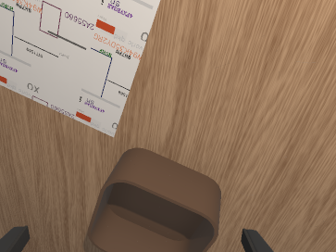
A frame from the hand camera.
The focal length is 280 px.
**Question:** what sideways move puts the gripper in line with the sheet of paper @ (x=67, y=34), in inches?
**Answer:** 4 in to the left

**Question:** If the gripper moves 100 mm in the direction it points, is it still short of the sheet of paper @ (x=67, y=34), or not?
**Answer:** yes

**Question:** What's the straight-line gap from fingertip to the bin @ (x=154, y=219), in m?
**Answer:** 0.33 m

